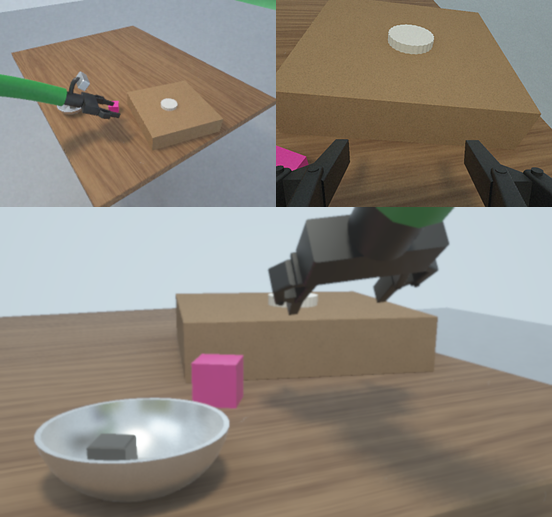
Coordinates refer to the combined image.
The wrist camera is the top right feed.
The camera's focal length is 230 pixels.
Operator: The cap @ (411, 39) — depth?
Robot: 28 centimetres
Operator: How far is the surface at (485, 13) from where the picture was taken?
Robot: 262 centimetres
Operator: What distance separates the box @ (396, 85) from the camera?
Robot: 22 centimetres
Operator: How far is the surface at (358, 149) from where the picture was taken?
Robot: 23 centimetres
